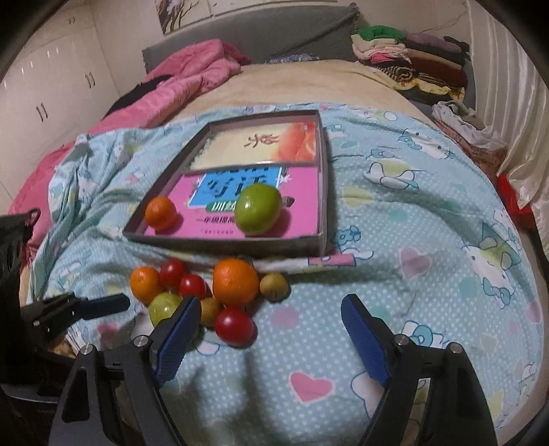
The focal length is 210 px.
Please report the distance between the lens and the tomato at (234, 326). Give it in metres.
0.152 metres
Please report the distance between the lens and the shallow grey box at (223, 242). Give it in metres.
0.172 metres
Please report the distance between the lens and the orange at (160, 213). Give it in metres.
0.213 metres
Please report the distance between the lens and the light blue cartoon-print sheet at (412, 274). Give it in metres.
0.146 metres
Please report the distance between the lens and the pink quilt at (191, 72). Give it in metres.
1.029 metres
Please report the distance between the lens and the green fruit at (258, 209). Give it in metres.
0.182 metres
